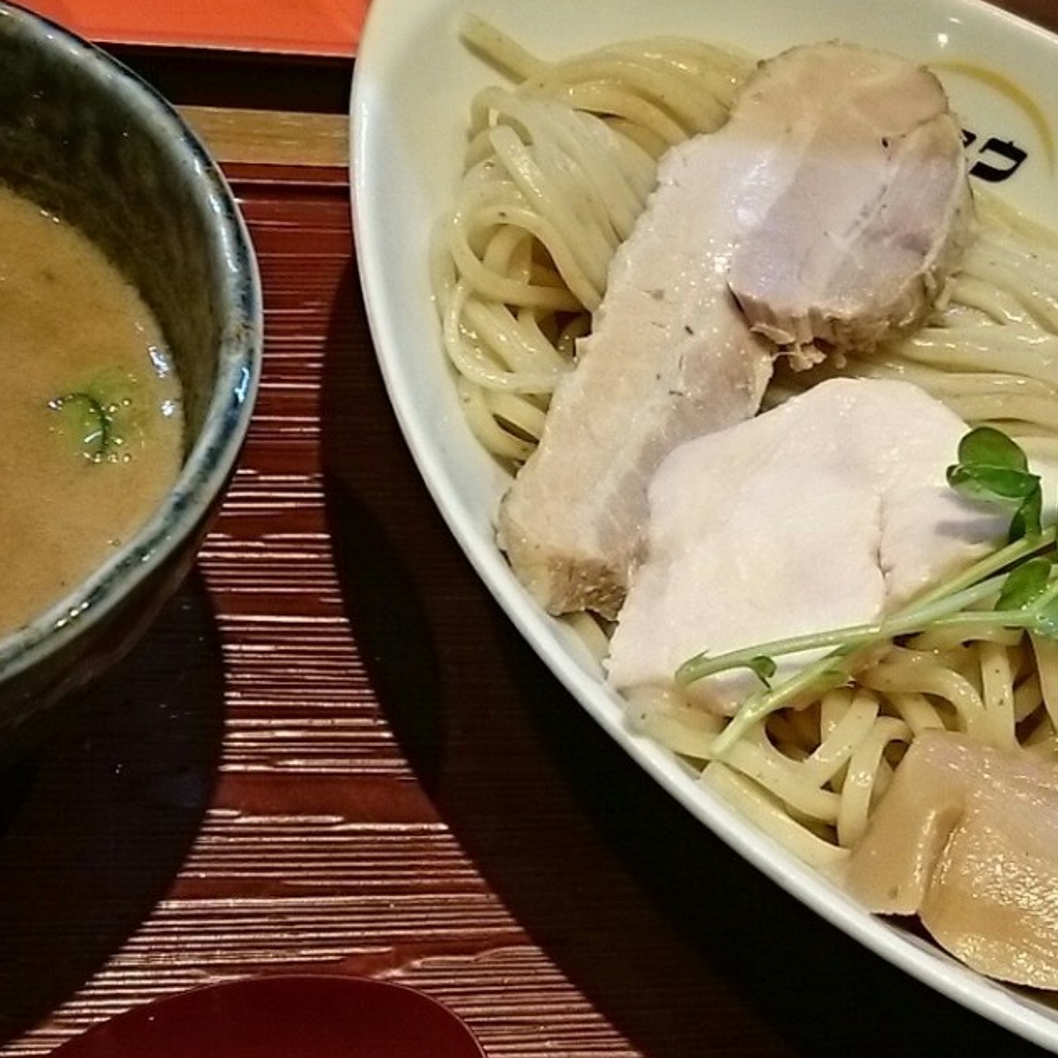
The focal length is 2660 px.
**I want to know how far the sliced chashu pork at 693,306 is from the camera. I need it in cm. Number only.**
45.5

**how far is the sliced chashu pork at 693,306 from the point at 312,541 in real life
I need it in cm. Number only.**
7.9

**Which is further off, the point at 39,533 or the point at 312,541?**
point at 312,541

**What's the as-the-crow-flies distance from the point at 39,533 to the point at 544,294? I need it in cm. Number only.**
13.9

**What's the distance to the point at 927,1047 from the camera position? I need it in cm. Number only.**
38.6

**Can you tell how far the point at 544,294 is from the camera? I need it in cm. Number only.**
46.8

